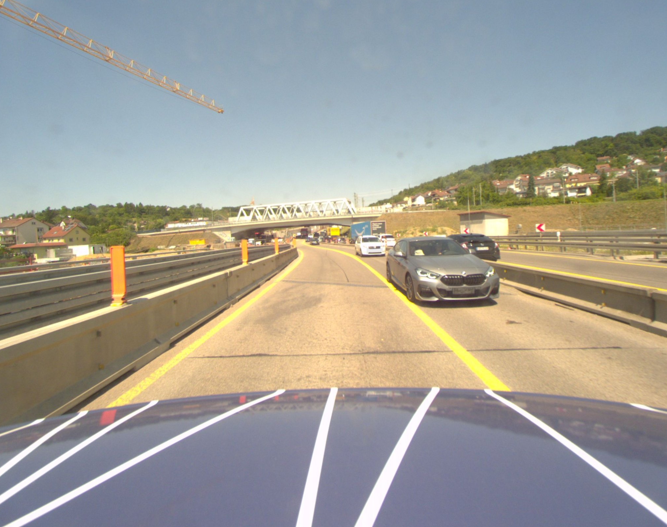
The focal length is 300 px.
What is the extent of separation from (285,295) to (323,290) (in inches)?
45.2

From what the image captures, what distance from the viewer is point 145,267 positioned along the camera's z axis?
35048 mm

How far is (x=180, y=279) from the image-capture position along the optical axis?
714 cm

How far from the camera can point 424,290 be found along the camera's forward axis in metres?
7.01

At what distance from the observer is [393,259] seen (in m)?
8.50

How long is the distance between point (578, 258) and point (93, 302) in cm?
1929

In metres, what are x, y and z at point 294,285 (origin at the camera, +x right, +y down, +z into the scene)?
(-1.33, 0.74, 10.32)

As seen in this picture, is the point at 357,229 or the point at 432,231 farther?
the point at 432,231

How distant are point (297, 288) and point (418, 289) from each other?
416 cm

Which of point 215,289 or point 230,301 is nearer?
point 215,289

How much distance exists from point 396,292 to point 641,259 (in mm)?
13701

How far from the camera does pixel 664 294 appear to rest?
7282 millimetres

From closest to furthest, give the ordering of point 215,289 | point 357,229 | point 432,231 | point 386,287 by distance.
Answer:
point 215,289 < point 386,287 < point 357,229 < point 432,231

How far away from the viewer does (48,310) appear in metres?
3.95

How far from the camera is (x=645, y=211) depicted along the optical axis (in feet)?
231

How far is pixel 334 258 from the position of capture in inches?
869

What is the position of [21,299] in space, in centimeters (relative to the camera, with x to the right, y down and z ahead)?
(-373, 41, 364)

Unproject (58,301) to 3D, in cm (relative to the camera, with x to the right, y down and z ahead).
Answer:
(-376, 51, 417)

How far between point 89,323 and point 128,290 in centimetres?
90

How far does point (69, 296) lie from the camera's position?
428 centimetres

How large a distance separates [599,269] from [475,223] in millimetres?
40022

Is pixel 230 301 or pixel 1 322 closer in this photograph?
pixel 1 322

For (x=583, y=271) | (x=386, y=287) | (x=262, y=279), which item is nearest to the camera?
(x=386, y=287)
